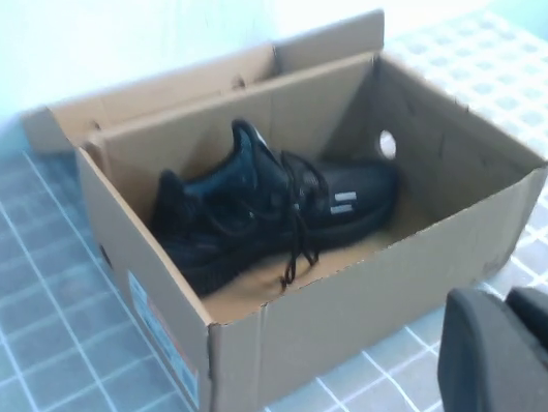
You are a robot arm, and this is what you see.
The z-distance from the camera to the spot at pixel (365, 317) is 47.3 centimetres.
The camera's distance to the spot at pixel (480, 348) comes out to 8.7 centimetres.
Comparing how far the spot at pixel (291, 94) and the spot at pixel (342, 350) are from the camera, the nearer is the spot at pixel (342, 350).
With the spot at pixel (70, 364) set to zero depth, the spot at pixel (470, 98) sits at 34.2 centimetres.
The distance from the camera to the spot at pixel (404, 185) is 66.1 centimetres.
